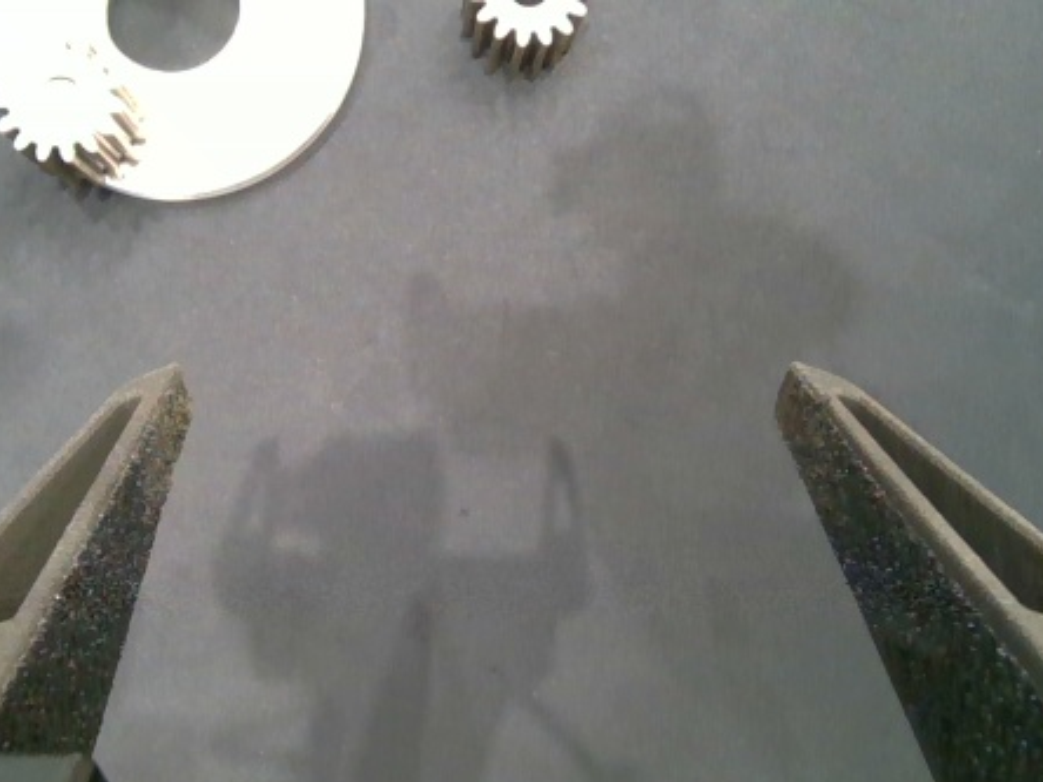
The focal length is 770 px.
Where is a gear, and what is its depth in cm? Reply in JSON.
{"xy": [534, 48], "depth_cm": 26.4}
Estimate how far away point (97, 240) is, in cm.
27.7
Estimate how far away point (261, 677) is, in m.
0.276
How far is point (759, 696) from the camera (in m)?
0.280
